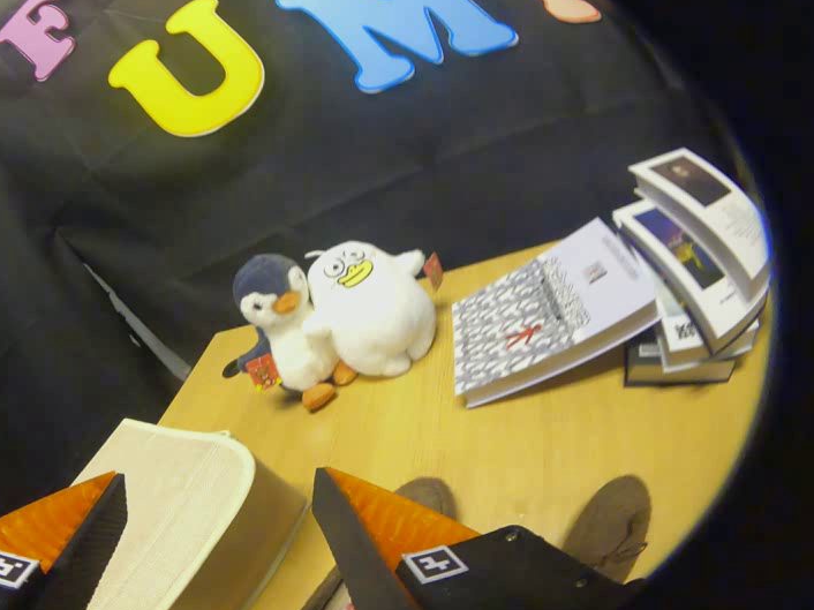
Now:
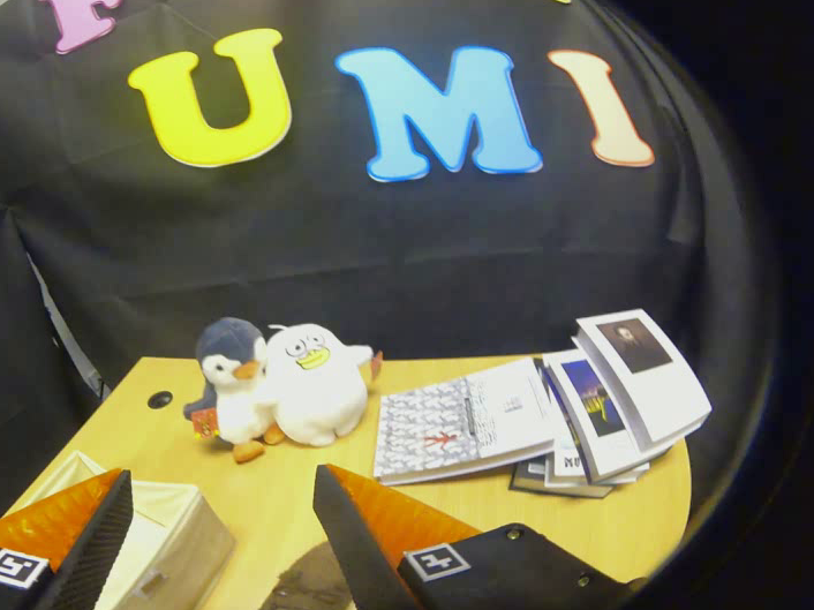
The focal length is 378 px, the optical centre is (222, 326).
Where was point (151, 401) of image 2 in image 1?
[225, 372]
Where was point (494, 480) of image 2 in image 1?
[604, 375]
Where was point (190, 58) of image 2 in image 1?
[151, 44]
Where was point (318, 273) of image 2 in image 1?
[357, 203]
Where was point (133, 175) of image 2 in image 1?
[149, 163]
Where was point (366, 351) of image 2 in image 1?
[415, 256]
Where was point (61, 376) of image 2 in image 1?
[152, 374]
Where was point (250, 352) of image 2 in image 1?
[284, 282]
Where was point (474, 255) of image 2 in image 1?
[502, 140]
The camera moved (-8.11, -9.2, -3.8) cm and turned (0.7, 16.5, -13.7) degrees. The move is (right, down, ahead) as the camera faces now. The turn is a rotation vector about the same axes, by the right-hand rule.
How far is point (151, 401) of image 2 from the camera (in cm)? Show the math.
Match in image 1: (225, 372)
Lens distortion: too large to triangulate
Depth by eye ≈ 78.0 cm
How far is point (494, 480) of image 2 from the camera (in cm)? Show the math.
Match in image 1: (604, 375)
Lens distortion: too large to triangulate
Depth by eye ≈ 37.3 cm
